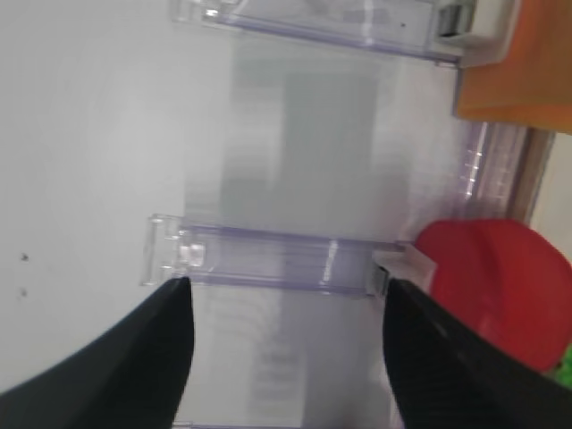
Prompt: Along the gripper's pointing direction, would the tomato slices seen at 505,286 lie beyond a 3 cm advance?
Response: yes

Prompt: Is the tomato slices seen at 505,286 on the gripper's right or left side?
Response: right

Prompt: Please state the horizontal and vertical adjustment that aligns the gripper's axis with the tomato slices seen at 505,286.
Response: right 9.9 cm, then down 4.2 cm

